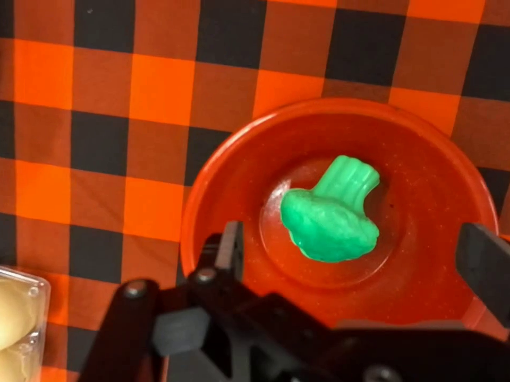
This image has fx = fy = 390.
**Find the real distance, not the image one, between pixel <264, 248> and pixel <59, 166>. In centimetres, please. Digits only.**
15.3

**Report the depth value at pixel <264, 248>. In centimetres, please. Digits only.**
26.0

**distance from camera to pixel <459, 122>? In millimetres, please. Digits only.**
227

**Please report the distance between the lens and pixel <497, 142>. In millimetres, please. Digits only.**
226

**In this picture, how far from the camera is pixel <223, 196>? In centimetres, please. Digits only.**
22.3

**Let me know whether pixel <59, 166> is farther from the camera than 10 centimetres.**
Yes.

